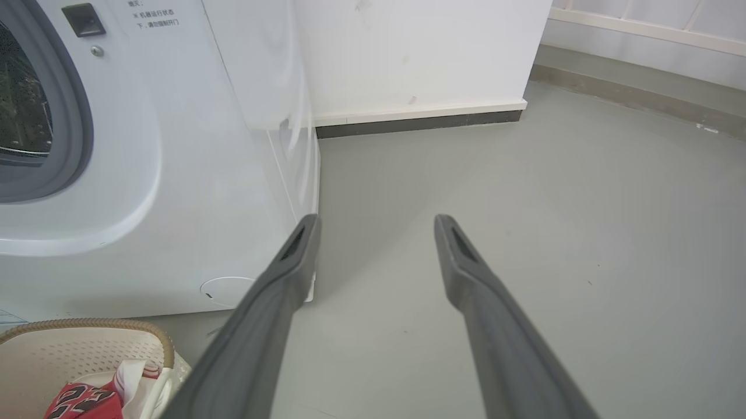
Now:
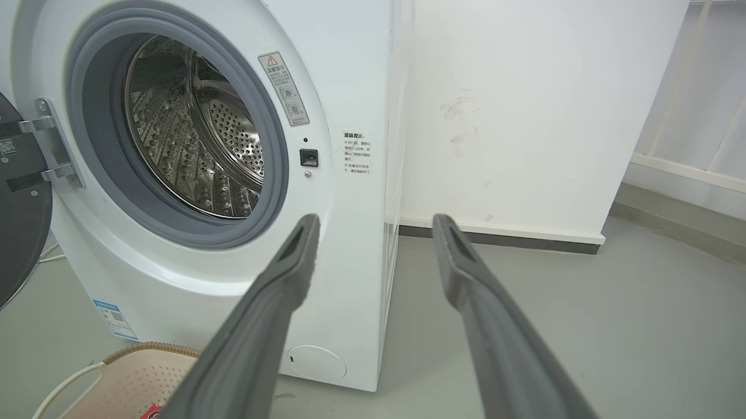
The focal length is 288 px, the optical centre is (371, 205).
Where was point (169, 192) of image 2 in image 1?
out of view
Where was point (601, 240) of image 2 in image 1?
[523, 104]
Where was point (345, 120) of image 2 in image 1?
out of view
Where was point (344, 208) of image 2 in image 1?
[170, 94]
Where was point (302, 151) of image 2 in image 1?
[67, 11]
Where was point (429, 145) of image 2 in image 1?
[328, 17]
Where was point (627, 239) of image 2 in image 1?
[547, 101]
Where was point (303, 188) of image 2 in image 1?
[101, 73]
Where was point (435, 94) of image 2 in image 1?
out of view
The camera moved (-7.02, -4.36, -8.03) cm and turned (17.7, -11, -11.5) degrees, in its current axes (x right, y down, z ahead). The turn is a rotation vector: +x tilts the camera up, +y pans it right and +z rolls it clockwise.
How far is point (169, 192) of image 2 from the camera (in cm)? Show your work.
Match in image 1: out of view, so can't triangulate
Depth by eye ≈ 54.1 cm
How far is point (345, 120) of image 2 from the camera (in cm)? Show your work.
Match in image 1: out of view, so can't triangulate
Depth by eye ≈ 31.5 cm
